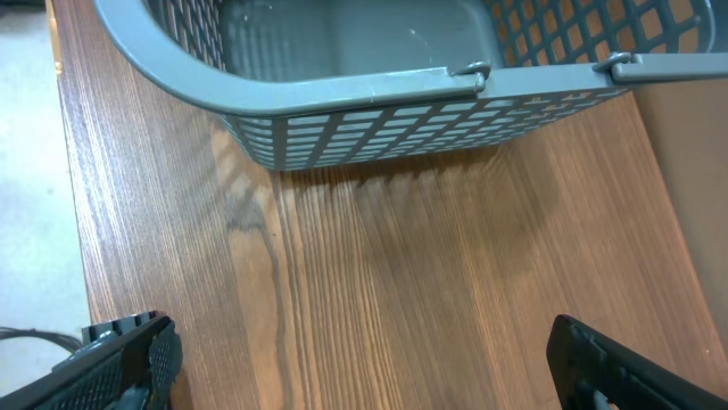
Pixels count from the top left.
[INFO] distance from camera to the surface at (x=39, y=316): 101.5 centimeters
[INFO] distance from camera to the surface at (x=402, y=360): 43.2 centimeters
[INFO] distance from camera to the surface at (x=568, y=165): 54.4 centimeters
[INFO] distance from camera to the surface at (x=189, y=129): 42.6 centimeters
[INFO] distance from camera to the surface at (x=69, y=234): 105.8 centimeters
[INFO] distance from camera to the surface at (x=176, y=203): 40.8 centimeters
